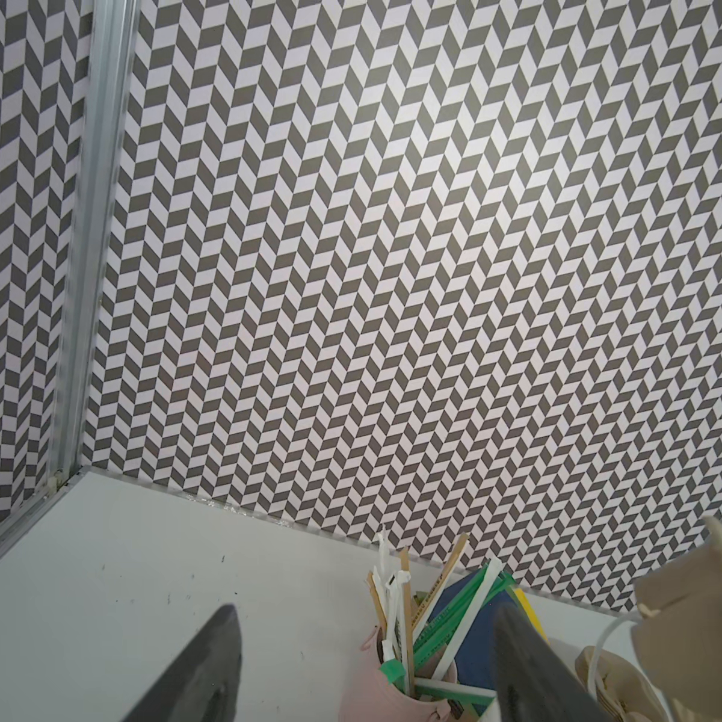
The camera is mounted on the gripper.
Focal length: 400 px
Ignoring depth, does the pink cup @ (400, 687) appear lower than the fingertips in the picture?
Yes
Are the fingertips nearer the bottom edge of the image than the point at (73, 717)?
No
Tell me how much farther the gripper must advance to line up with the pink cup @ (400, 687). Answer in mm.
171 mm
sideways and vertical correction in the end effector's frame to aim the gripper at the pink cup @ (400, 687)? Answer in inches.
Right: 1.9 in / down: 13.5 in
